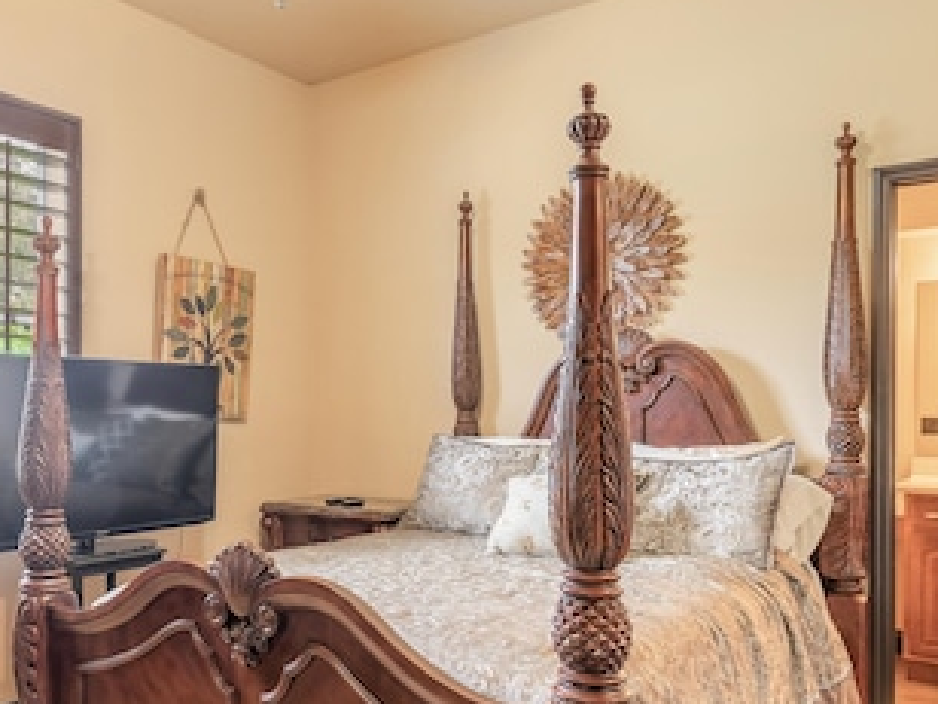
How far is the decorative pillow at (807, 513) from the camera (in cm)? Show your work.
Endpoints: (814, 480), (789, 556)
Actual size ≈ 26.9 cm
Size in pixels = √((814 − 789)² + (556 − 480)²) = 80 px
Focal length ≈ 900 px
Distance from the camera = focal length × actual size ÷ size in pixels = 900 × 26.9 ÷ 80 = 302.6 cm
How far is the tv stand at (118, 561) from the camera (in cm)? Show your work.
Endpoints: (72, 590), (164, 548)
Actual size ≈ 37.8 cm
Size in pixels = √((164 − 72)² + (590 − 548)²) = 101 px
Distance from the camera = focal length × actual size ÷ size in pixels = 900 × 37.8 ÷ 101 = 336.8 cm
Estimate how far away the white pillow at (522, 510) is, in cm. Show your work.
Endpoints: (523, 475), (523, 557)
Actual size ≈ 27.0 cm
Size in pixels = 557 − 475 = 82 px
Distance from the camera = focal length × actual size ÷ size in pixels = 900 × 27.0 ÷ 82 = 296.3 cm
